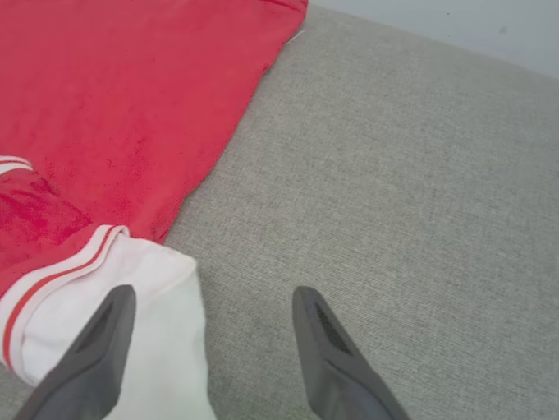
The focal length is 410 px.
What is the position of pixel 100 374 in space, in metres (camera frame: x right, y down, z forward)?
(-0.034, 0.032, 0.073)

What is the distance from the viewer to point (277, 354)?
0.185m

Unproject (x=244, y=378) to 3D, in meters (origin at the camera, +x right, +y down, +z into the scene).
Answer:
(-0.015, 0.074, 0.176)

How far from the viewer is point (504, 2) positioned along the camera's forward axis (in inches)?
19.50

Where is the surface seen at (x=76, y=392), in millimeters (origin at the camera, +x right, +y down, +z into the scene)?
(-36, 33, 67)

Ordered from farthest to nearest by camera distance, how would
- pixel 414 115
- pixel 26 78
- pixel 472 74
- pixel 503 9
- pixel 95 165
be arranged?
pixel 503 9 > pixel 472 74 > pixel 414 115 > pixel 26 78 > pixel 95 165

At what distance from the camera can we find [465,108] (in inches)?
12.35

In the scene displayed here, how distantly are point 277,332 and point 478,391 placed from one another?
0.094 metres

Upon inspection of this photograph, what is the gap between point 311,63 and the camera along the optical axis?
311mm

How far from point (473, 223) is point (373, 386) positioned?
0.191 m

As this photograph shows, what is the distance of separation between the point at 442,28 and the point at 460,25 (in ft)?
0.063

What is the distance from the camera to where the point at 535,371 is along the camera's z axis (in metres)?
0.208

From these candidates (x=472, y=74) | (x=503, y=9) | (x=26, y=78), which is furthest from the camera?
(x=503, y=9)

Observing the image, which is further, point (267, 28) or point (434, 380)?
point (267, 28)

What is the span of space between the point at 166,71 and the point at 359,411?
0.253 metres

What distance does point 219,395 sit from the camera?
17.1 centimetres

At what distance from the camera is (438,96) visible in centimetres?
31.6

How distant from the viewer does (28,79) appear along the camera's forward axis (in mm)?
249

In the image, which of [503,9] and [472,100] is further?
[503,9]

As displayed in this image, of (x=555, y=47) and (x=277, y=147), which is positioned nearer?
(x=277, y=147)

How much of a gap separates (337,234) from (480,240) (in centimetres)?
8.1

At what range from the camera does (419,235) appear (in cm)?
23.6

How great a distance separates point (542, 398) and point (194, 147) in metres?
0.213
